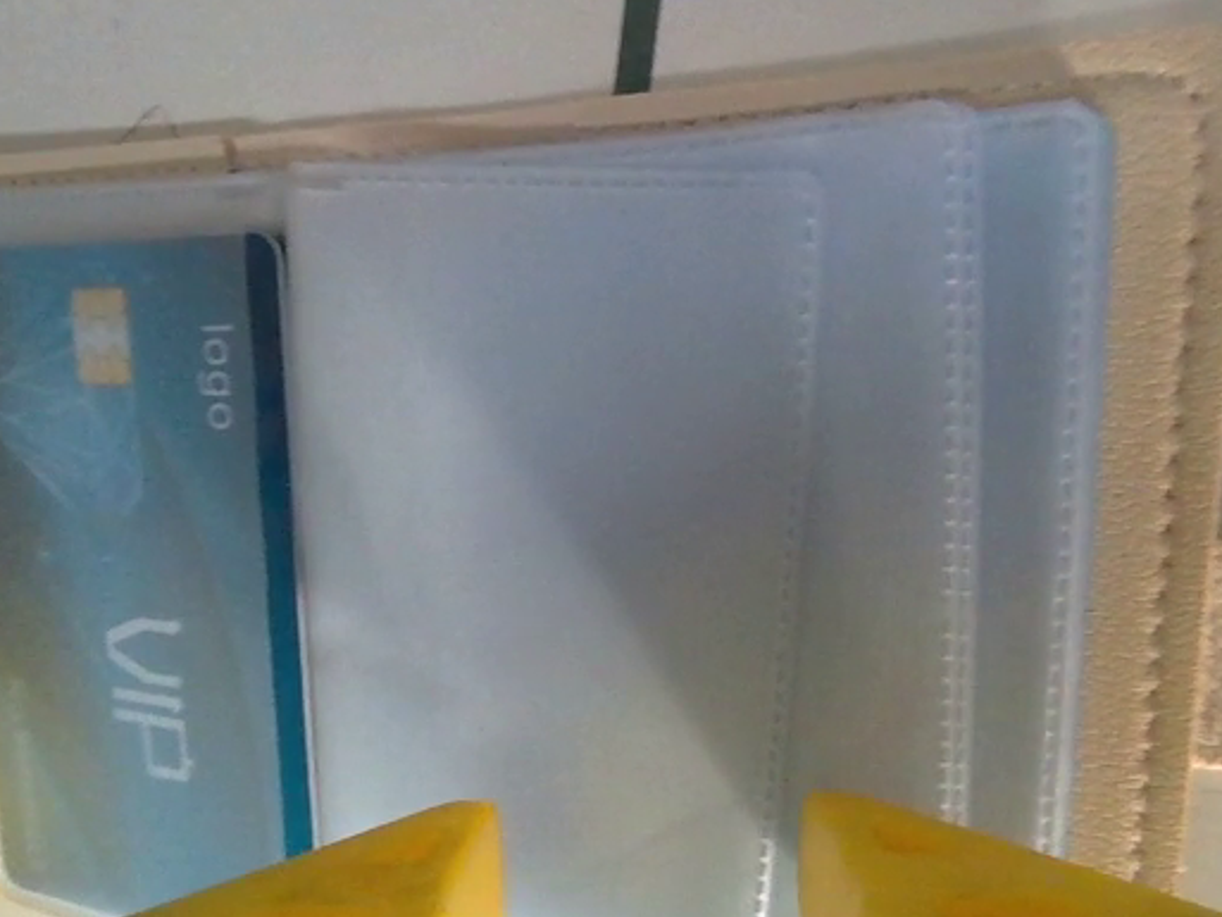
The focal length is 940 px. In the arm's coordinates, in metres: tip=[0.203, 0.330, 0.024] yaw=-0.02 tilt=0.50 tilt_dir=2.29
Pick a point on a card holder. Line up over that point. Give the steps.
Card holder: at (1163, 398)
Where the gripper would land: (662, 829)
Error right in the image ~ 0.045 m
Error up in the image ~ 0.043 m
Image right, in the arm's axes = (cos(yaw), sin(yaw)) = (cos(-0.02), sin(-0.02)) = (1.000, -0.020)
Image up, in the arm's axes = (-sin(yaw), cos(yaw)) = (0.020, 1.000)
Move = error right * image right + error up * image up = 0.045 * (1.000, -0.020) + 0.043 * (0.020, 1.000) = (0.046, 0.042) m
New position = tip + move = (0.203, 0.330) + (0.046, 0.042) = (0.249, 0.372) m
Distance to move = sqrt(0.046**2 + 0.042**2) = 0.062 m
Lined up already (within 0.02 m)? 0.062 >= 0.02, so no
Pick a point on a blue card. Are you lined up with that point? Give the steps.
Blue card: at (106, 568)
Where the gripper would land: (662, 829)
Error right in the image ~ -0.070 m
Error up in the image ~ 0.025 m
Image right, in the arm's axes = (cos(yaw), sin(yaw)) = (cos(-0.02), sin(-0.02)) = (1.000, -0.020)
Image up, in the arm's axes = (-sin(yaw), cos(yaw)) = (0.020, 1.000)
Move = error right * image right + error up * image up = -0.070 * (1.000, -0.020) + 0.025 * (0.020, 1.000) = (-0.070, 0.026) m
New position = tip + move = (0.203, 0.330) + (-0.070, 0.026) = (0.133, 0.356) m
Distance to move = sqrt((-0.070)**2 + 0.026**2) = 0.075 m
Lined up (within 0.02 m)? 0.075 >= 0.02, so no
